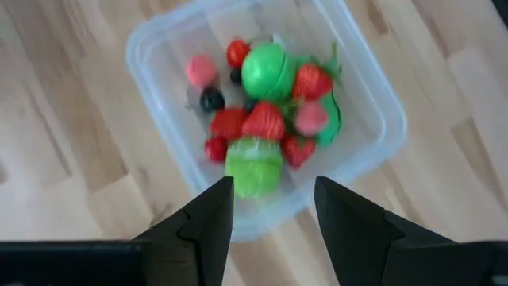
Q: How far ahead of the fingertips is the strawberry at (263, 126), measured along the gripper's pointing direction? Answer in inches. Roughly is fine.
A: around 4 in
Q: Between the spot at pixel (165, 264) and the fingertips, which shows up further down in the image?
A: the spot at pixel (165, 264)
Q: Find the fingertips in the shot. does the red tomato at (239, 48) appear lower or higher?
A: higher
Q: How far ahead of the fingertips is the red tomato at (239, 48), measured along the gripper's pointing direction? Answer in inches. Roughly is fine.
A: around 6 in
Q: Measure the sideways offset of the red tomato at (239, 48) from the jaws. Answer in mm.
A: left 26 mm
